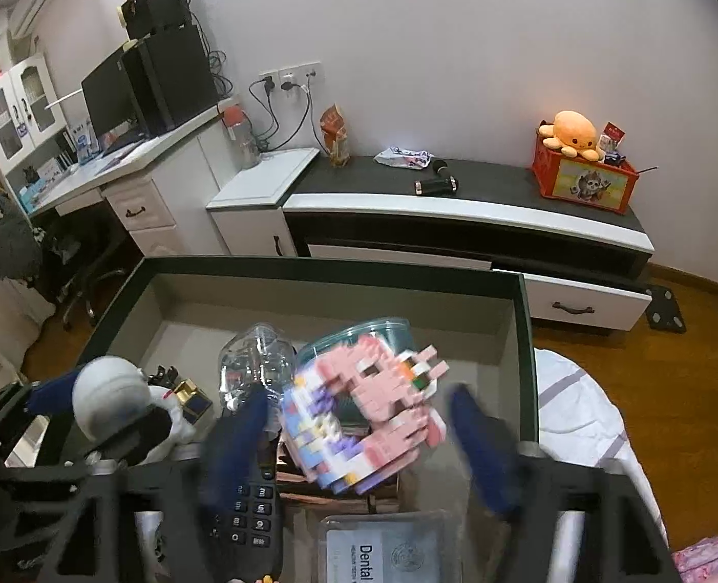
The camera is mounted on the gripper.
In terms of depth, which comes first from the camera: the pink brick model located at (364,414) or the spot at (408,283)?
=> The pink brick model located at (364,414).
depth of the dental flosser case located at (389,567)
=> Approx. 0.088 m.
What's the camera's distance to the spot at (337,221)?
=> Approx. 0.917 m.
Hey, which is nearer the camera, the spot at (590,387) or the spot at (402,383)?
=> The spot at (402,383).
Please report the distance between the lens and the spot at (192,480).
=> Approx. 0.058 m.
